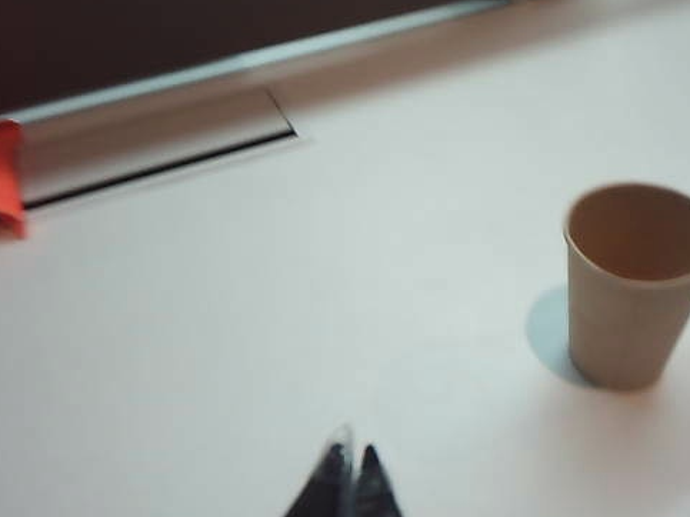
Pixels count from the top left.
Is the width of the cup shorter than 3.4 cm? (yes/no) No
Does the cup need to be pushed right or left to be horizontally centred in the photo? left
